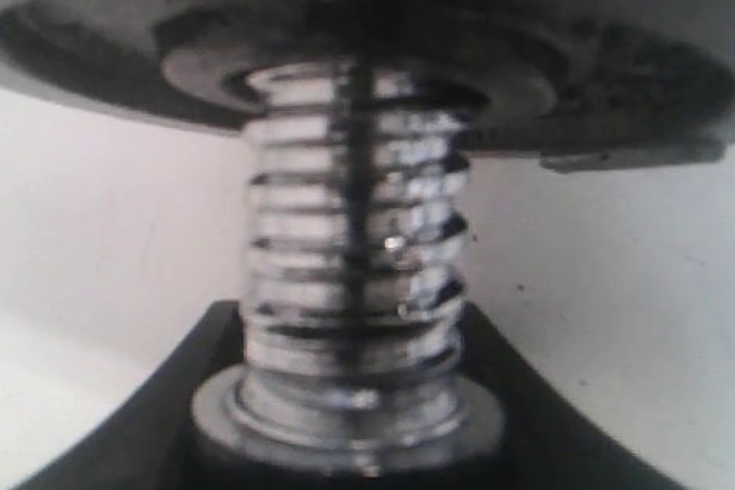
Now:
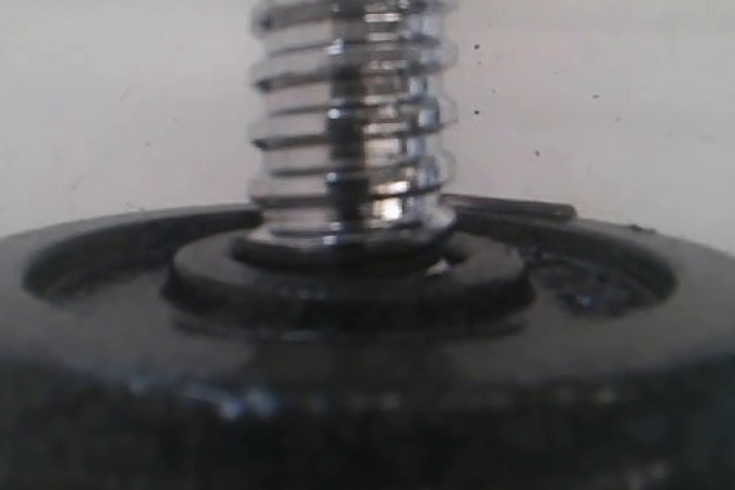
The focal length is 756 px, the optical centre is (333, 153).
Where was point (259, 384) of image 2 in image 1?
on the gripper
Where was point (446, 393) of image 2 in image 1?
on the gripper
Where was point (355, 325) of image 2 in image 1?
on the gripper
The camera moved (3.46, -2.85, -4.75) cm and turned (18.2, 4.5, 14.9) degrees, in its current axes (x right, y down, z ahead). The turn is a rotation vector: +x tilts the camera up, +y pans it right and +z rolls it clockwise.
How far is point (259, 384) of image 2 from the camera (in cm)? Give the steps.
Same point in image 1: it moves with the camera, so can't triangulate
Depth by eye ≈ 8.0 cm
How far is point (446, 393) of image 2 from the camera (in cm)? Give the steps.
Same point in image 1: it moves with the camera, so can't triangulate
Depth by eye ≈ 8.0 cm
